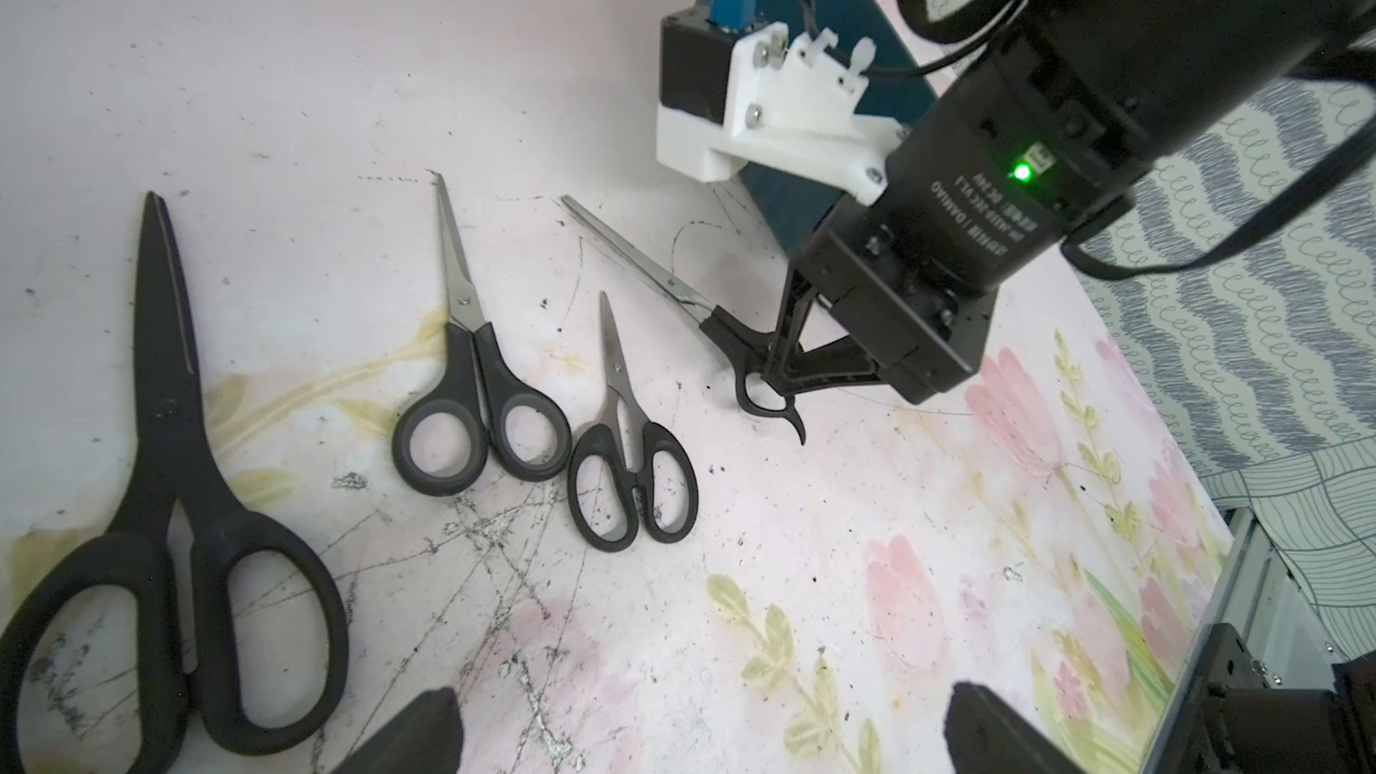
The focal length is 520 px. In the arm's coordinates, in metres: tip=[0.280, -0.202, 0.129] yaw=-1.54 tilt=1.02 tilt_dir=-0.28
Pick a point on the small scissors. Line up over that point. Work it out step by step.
Small scissors: pixel (602, 438)
Spot straight below the gripper: (564, 717)
Error right in the image ≈ 0.003 m
Error up in the image ≈ 0.101 m
Image right, in the arm's axes = (cos(yaw), sin(yaw)) = (cos(-1.54), sin(-1.54)) = (0.031, -1.000)
Image up, in the arm's axes = (-sin(yaw), cos(yaw)) = (1.000, 0.031)
Move = error right × image right + error up × image up = 0.003 × (0.031, -1.000) + 0.101 × (1.000, 0.031) = (0.101, 0.000) m
Goal = tip + move = (0.280, -0.202) + (0.101, 0.000) = (0.381, -0.202) m
Distance to move = √(0.101² + 0.000²) = 0.101 m
Lined up already (within 0.02 m)? 0.101 ≥ 0.02, so no
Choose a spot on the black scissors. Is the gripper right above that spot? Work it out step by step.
Black scissors: pixel (125, 557)
Spot straight below the gripper: (564, 717)
Error right in the image ≈ -0.126 m
Error up in the image ≈ 0.036 m
Image right, in the arm's axes = (cos(yaw), sin(yaw)) = (cos(-1.54), sin(-1.54)) = (0.031, -1.000)
Image up, in the arm's axes = (-sin(yaw), cos(yaw)) = (1.000, 0.031)
Move = error right × image right + error up × image up = -0.126 × (0.031, -1.000) + 0.036 × (1.000, 0.031) = (0.032, 0.127) m
Goal = tip + move = (0.280, -0.202) + (0.032, 0.127) = (0.312, -0.075) m
Distance to move = √(0.032² + 0.127²) = 0.131 m
Lined up (within 0.02 m)? 0.131 ≥ 0.02, so no
